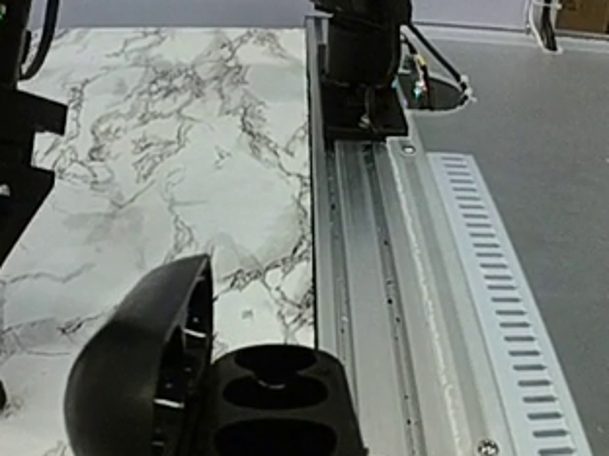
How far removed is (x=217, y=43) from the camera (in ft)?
2.232

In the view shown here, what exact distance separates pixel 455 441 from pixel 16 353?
0.724 ft

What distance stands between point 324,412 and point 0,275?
323 mm

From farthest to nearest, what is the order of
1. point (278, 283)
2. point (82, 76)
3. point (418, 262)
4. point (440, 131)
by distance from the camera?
point (82, 76) > point (440, 131) > point (418, 262) > point (278, 283)

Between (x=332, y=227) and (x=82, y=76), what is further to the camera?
(x=82, y=76)

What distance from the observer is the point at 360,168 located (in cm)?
48.8

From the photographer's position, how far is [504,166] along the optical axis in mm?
501

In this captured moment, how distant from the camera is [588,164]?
50.7 centimetres

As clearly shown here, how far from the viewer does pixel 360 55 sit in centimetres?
54.5

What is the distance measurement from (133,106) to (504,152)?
317mm

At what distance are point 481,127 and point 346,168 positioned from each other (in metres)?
0.144

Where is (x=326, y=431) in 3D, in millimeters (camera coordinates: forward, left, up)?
(92, -3, -29)

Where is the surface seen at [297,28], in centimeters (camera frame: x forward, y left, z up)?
(77.6, 0.7, 24.3)

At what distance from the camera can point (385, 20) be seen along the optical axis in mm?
517

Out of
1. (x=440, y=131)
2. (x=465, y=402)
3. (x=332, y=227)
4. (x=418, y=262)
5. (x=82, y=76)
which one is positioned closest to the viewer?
(x=465, y=402)

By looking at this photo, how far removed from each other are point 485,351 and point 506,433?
0.183 ft

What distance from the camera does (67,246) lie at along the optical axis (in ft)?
1.277

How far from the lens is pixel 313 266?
15.33 inches

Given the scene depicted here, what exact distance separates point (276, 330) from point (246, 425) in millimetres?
252

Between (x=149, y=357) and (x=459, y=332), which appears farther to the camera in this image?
(x=459, y=332)

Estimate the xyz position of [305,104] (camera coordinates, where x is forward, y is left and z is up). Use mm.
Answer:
(564, -1, 107)

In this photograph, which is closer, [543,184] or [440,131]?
[543,184]

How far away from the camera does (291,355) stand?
0.115 metres
